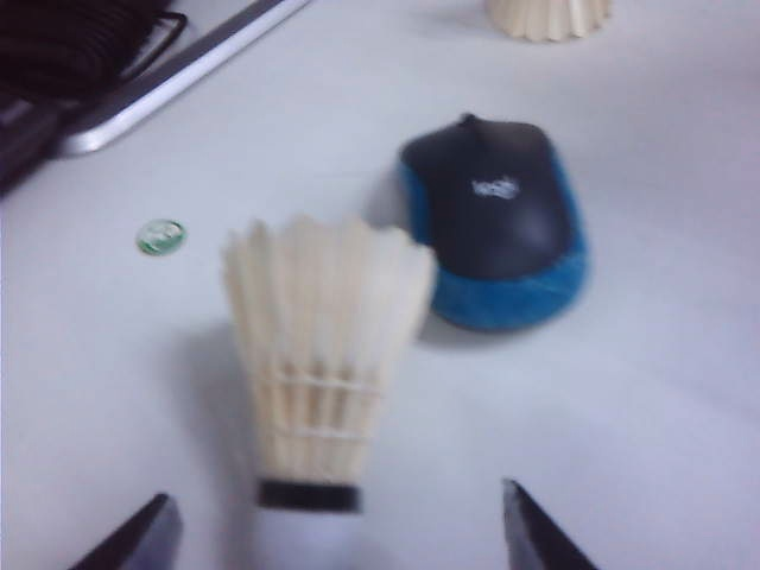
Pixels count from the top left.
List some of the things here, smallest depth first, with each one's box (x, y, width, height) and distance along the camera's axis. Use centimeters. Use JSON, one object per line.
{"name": "feather shuttlecock", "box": [226, 217, 207, 353], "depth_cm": 13.0}
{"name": "blue black computer mouse", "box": [400, 114, 188, 216], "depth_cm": 16.1}
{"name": "small green round sticker", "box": [137, 220, 48, 35], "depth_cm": 22.0}
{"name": "black cable bundle", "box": [0, 0, 186, 100], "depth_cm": 26.8}

